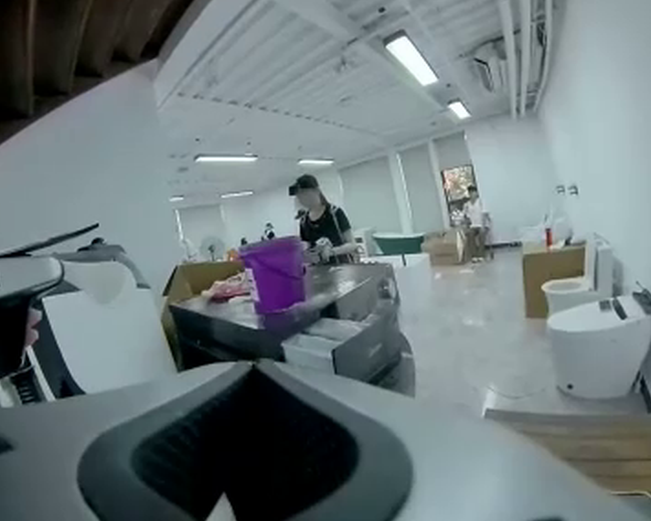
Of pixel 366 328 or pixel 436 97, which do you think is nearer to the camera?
pixel 366 328

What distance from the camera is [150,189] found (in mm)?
1612

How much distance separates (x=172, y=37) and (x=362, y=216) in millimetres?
4497

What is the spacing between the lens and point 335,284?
2.685 feet

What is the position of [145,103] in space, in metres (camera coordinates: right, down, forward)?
(-1.275, -1.149, 1.528)

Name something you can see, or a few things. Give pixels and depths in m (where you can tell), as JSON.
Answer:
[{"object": "bucket", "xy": [273, 273], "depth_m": 0.629}, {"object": "open drawer", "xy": [333, 348]}]

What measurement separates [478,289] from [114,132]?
4.33 m

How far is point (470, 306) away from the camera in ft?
10.71

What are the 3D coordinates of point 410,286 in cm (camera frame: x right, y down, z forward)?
(100.0, 30.5, 330.8)

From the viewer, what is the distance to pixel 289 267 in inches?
25.46

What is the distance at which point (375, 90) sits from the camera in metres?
3.40

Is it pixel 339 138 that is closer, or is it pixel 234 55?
pixel 234 55

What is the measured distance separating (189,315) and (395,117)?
4.92m

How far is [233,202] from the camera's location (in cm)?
513.6

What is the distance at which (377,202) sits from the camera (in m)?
5.26

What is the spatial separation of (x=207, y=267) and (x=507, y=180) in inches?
204.11

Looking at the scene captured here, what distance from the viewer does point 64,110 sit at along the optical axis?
1.04 meters

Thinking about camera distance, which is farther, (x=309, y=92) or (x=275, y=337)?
(x=309, y=92)
